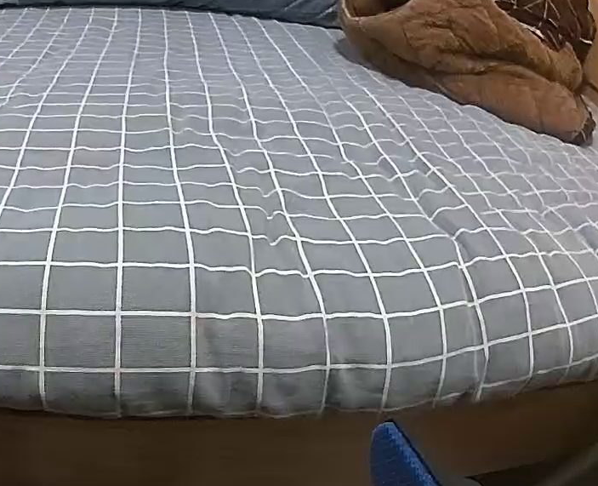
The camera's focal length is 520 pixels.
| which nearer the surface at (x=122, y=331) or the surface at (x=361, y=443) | surface at (x=122, y=331) |
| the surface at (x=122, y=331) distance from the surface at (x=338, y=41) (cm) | 88.9 |
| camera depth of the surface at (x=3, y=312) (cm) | 29.8 |
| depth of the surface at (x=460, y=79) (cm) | 82.5 |
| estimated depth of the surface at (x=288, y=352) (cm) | 35.4 |
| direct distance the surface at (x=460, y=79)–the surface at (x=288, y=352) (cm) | 64.9 |
